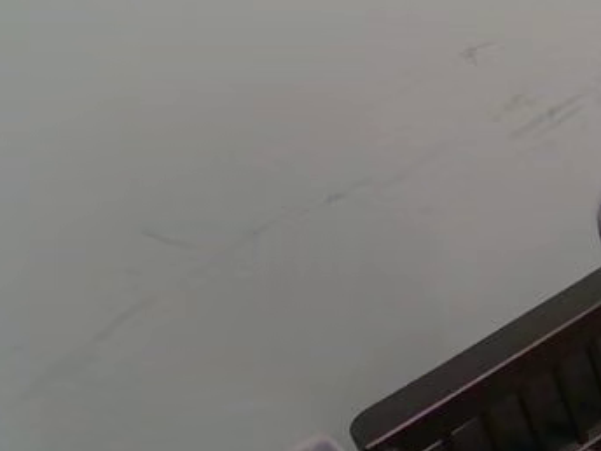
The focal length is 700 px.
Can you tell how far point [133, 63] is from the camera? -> Estimated at 36.6 cm.
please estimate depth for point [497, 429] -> The camera is 36.9 cm from point [497, 429].
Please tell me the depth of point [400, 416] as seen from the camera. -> I'd say 35.8 cm.
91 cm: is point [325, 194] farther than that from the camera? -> No
